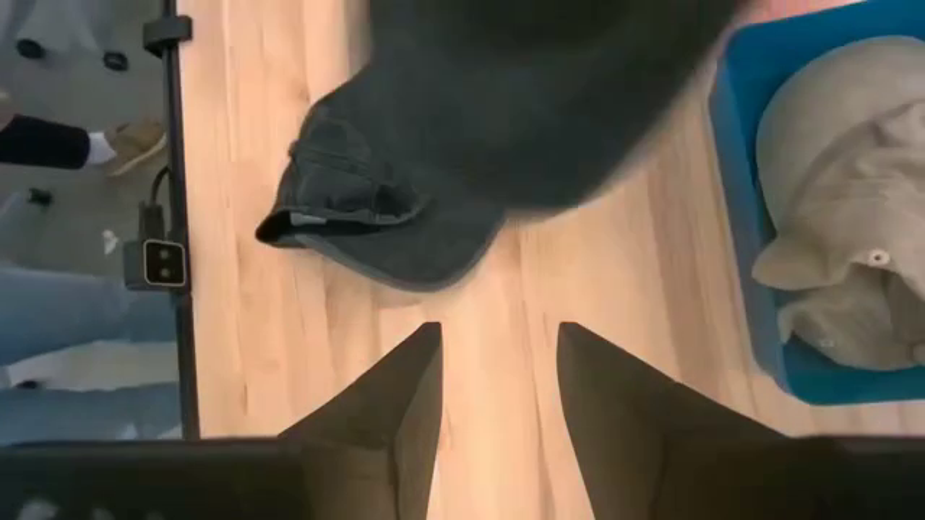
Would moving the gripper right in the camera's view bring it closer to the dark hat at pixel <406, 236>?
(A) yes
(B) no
B
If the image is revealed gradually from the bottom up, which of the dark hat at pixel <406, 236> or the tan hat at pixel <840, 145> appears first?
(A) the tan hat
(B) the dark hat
B
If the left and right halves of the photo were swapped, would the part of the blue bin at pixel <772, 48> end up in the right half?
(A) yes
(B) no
B
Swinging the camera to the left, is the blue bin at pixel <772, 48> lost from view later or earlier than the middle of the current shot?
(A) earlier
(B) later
A
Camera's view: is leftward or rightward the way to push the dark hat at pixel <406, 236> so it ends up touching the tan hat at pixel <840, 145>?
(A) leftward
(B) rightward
B
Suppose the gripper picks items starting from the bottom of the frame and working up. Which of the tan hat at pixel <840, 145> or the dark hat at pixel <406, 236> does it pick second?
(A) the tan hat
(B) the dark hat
A
